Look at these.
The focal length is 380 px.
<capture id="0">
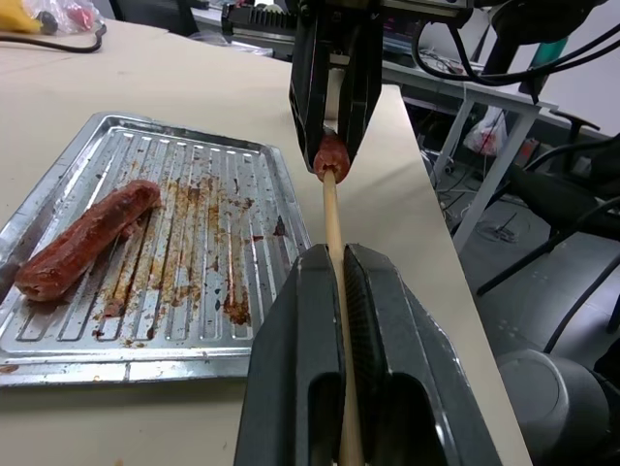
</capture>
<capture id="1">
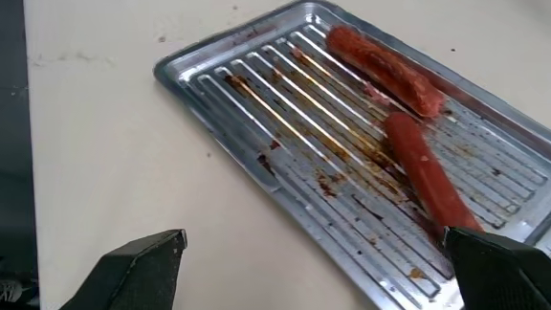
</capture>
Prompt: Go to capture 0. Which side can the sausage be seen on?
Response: left

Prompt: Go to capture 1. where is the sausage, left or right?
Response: right

